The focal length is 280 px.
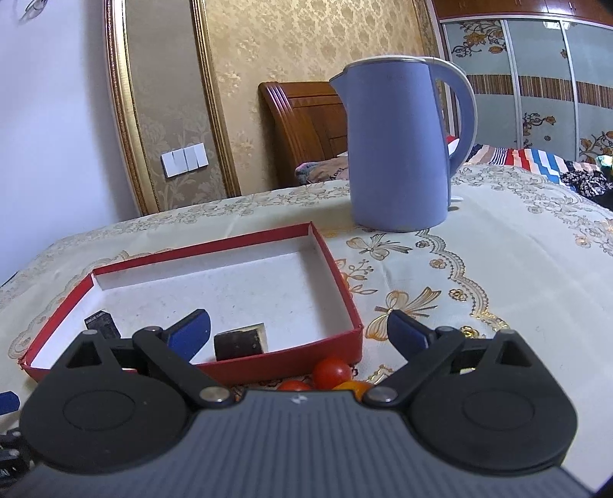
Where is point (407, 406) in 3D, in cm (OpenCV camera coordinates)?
(2.6, 3.9, 5.6)

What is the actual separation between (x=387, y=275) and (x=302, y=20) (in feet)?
5.14

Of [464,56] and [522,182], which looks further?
[464,56]

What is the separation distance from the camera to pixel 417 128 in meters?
0.32

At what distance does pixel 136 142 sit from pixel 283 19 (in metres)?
0.99

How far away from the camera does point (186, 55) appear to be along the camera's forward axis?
2.864ft

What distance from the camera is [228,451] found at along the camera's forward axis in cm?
4.0

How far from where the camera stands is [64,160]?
2.423 feet

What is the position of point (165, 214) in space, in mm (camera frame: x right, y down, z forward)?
(-331, -70, 656)

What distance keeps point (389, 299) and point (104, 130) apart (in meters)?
1.09

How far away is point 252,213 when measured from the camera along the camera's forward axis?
52.6 cm

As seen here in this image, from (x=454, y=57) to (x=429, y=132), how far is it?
11.695 ft

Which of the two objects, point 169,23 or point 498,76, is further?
point 498,76

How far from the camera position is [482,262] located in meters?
0.26

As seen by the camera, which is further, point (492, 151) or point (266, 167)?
point (492, 151)

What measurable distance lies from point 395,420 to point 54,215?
3.766 feet

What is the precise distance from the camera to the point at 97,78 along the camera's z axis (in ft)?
2.41

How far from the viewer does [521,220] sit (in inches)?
12.77

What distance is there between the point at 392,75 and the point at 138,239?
0.53 metres

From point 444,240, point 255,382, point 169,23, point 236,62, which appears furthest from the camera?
point 236,62

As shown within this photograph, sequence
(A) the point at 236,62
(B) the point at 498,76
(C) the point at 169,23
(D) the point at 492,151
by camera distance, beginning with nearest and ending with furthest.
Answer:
(C) the point at 169,23 → (A) the point at 236,62 → (D) the point at 492,151 → (B) the point at 498,76

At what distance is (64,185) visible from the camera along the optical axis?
0.76 m

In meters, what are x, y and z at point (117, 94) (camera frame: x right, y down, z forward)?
(-0.623, -0.510, 0.738)
